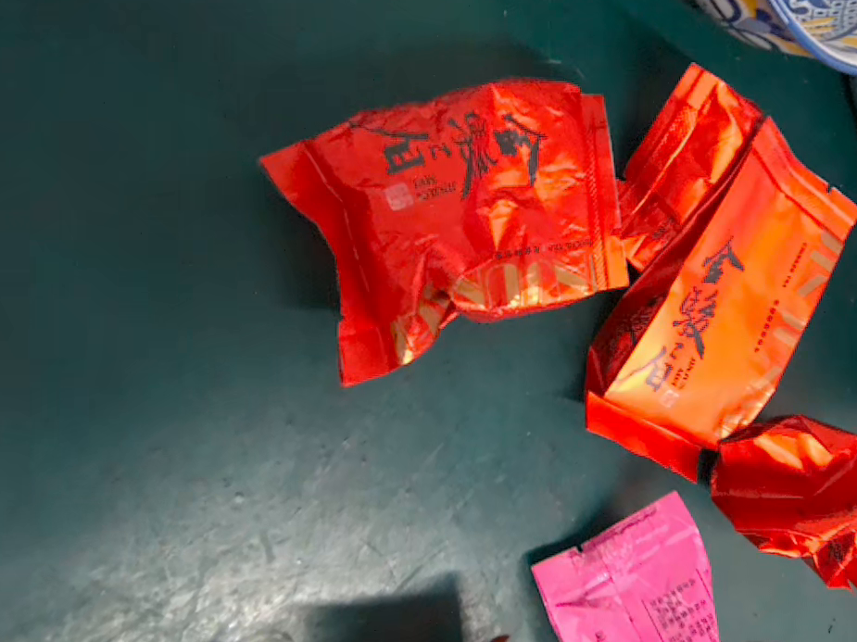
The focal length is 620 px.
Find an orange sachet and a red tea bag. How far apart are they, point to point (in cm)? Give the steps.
Orange sachet: at (699, 337), depth ≈ 18.6 cm
Red tea bag: at (458, 195), depth ≈ 14.5 cm
Offset across the image ≈ 7.6 cm
Depth offset = 18.6 - 14.5 = 4.1 cm
Total distance = sqrt(offset across the image^2 + depth offset^2) = sqrt(7.6^2 + 4.1^2) = 8.6 cm
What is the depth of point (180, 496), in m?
0.146
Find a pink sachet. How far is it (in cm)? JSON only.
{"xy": [630, 588], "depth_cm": 19.5}
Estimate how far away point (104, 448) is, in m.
0.138
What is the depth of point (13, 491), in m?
0.131
